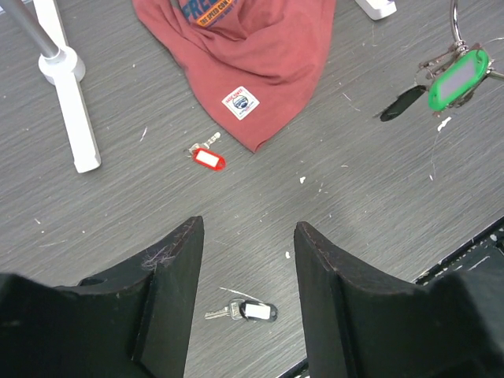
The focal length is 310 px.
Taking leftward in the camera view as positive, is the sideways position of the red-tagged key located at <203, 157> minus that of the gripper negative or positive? Positive.
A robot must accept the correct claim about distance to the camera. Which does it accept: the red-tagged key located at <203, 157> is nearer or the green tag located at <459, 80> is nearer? The green tag is nearer.
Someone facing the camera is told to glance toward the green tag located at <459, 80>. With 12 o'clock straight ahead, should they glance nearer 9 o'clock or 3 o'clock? 9 o'clock.
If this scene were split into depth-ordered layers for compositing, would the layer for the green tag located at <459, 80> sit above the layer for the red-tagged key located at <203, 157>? Yes.
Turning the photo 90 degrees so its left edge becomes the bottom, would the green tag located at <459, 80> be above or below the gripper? Above.
